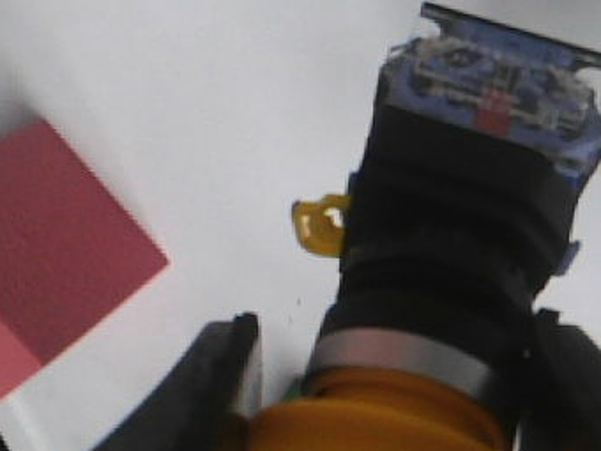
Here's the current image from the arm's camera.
point (520, 207) to point (437, 204) straight line (inches):
0.4
point (520, 207) distance to camera (inches):
4.3
distant one of point (276, 11), point (600, 395):
point (276, 11)
less depth (point (158, 23) vs point (437, 204)):
point (437, 204)
point (506, 30) vs point (403, 340) closest:
point (403, 340)
